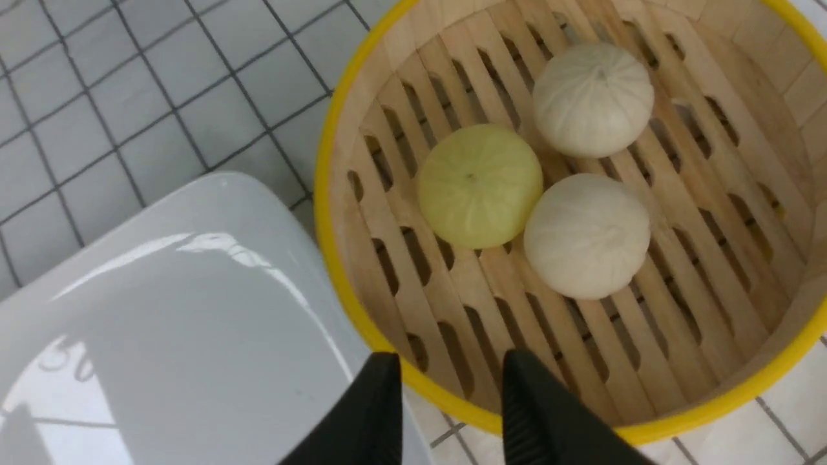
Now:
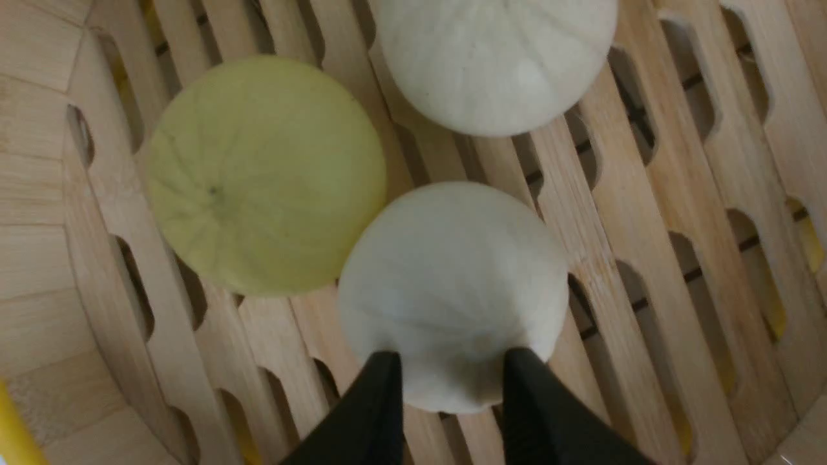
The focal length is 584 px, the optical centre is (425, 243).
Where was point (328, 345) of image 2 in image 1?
[505, 288]
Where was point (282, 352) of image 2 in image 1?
[478, 294]
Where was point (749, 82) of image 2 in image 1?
[726, 128]
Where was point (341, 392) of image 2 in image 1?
[516, 317]
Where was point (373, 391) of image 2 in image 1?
on the gripper
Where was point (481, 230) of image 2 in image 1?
[602, 184]
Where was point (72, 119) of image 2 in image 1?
[351, 177]
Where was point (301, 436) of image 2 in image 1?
[494, 347]
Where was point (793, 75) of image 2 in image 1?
[748, 120]
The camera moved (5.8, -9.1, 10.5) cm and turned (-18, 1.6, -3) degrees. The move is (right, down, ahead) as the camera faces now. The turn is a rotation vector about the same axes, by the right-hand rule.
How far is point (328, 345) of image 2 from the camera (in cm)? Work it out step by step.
In image 1: (505, 288)
Lens distortion: small
Corrected for the turn = (505, 288) rotated by (18, -1.6, 3) degrees = (492, 106)
Parallax in y = 106 − 345 = -239 px
Pixels from centre = 106 − 243 = -137 px
Depth = (focal length × move down − pixels from centre × move ahead) / parallax = (584 × (-9.1) − (-137) × 10.5) / (-239) = (-5314.4 − (-1438.5)) / (-239) = -3875.9 / (-239) = 16.2 cm
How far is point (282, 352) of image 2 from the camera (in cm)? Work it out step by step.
In image 1: (478, 294)
Lens distortion: small
Corrected for the turn = (478, 294) rotated by (18, -1.6, 3) degrees = (465, 111)
Parallax in y = 111 − 352 = -241 px
Pixels from centre = 111 − 243 = -132 px
Depth = (focal length × move down − pixels from centre × move ahead) / parallax = (584 × (-9.1) − (-132) × 10.5) / (-241) = (-5314.4 − (-1386)) / (-241) = -3928.4 / (-241) = 16.3 cm
